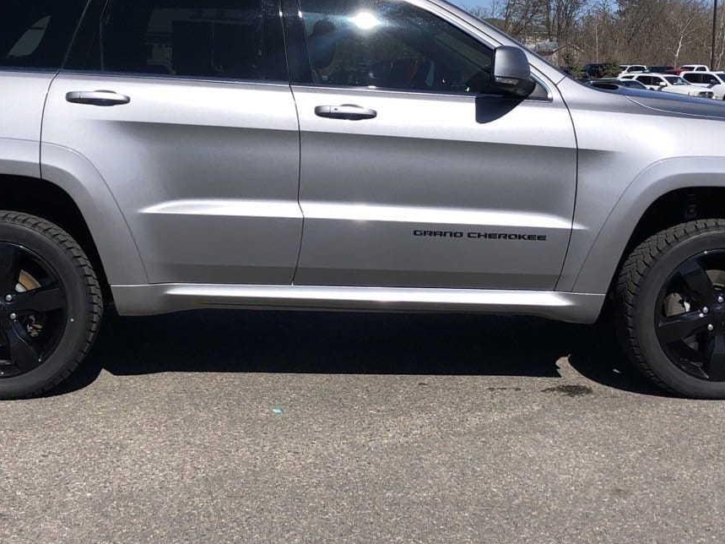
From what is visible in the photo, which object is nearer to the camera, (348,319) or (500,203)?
(500,203)

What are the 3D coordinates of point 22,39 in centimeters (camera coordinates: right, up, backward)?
(-149, 102, -473)

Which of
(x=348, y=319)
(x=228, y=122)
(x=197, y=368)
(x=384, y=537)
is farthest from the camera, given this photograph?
(x=348, y=319)

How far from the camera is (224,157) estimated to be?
15.2 feet

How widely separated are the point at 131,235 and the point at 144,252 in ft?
0.31

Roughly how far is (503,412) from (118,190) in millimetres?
1913

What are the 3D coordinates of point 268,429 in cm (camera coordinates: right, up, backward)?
(-39, -65, -454)

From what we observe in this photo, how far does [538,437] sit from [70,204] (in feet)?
7.38

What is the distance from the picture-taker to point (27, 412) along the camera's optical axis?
469cm

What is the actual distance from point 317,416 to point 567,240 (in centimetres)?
132

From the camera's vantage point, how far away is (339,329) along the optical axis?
6.29 meters

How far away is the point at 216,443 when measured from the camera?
4364mm

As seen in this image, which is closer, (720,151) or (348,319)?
(720,151)

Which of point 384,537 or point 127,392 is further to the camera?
point 127,392

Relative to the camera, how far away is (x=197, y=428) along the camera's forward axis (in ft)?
14.9

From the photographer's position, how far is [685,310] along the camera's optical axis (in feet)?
16.5

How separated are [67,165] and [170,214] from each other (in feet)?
1.56

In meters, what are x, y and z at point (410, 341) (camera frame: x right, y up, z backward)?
(0.26, -0.38, -6.02)

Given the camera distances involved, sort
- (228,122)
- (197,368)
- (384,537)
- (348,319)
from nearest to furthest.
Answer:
(384,537) < (228,122) < (197,368) < (348,319)

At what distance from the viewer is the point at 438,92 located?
4727 mm

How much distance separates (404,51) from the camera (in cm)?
477

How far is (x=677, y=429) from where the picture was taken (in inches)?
184

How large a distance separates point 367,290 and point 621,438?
122 centimetres
